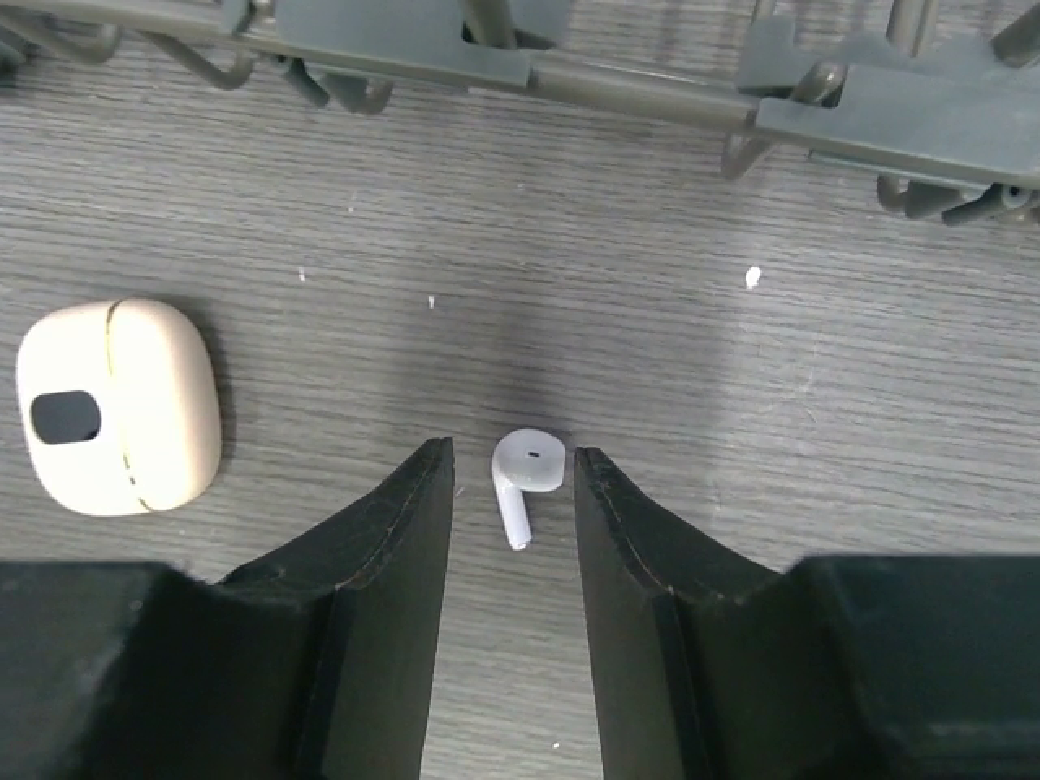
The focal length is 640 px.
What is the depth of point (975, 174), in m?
0.075
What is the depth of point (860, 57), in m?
0.074
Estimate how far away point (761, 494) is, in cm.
16.1
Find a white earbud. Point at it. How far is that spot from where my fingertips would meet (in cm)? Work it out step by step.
Where the fingertips would meet: pixel (510, 466), depth ≈ 14.9 cm
White earbud: pixel (528, 462), depth ≈ 15.5 cm
Ahead = object depth - fingertip depth = 15.5 - 14.9 = 0.6 cm
Right of the fingertips ≈ 0.4 cm
Down from the fingertips ≈ 0.0 cm
Distance = sqrt(ahead^2 + right^2 + down^2) = sqrt(0.6^2 + 0.4^2 + 0.0^2) = 0.7 cm
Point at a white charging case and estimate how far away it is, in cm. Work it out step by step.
Location: (117, 389)
Edges: (104, 303), (134, 514)
Span in the image = sqrt((134 - 104)^2 + (514 - 303)^2) = 213 px
Real span ≈ 5.1 cm
Distance from the camera = focal length * real span / span in the image = 640 * 5.1 / 213 = 15.3 cm
